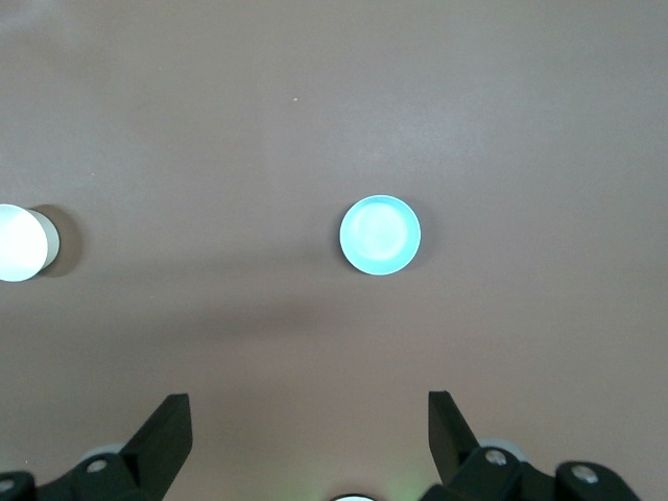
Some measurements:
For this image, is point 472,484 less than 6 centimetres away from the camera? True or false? false
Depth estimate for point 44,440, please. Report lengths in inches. 28.5 inches
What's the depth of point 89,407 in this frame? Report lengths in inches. 27.9 inches
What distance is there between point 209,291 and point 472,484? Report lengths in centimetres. 62.2 centimetres
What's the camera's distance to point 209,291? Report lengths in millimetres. 667 millimetres
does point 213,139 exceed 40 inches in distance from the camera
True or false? false
